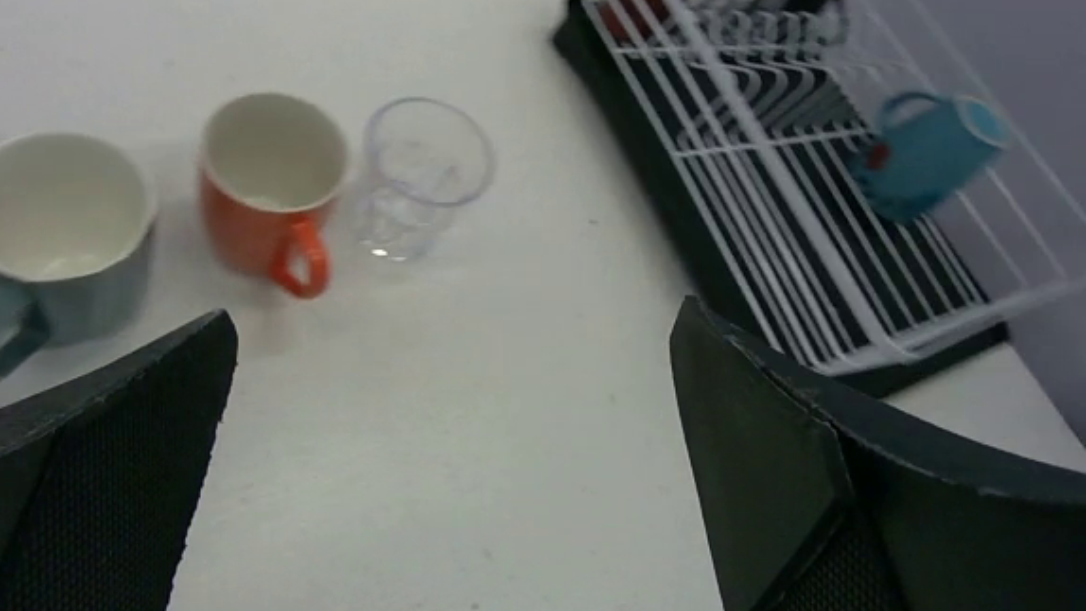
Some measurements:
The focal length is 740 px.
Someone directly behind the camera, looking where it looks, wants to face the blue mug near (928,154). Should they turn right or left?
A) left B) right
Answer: B)
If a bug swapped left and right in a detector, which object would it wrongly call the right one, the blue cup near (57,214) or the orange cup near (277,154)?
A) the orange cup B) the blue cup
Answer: B)
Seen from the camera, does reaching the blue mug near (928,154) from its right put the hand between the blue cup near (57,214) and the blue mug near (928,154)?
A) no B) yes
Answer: A)
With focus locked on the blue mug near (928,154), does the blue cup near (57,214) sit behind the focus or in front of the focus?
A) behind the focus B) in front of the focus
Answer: B)
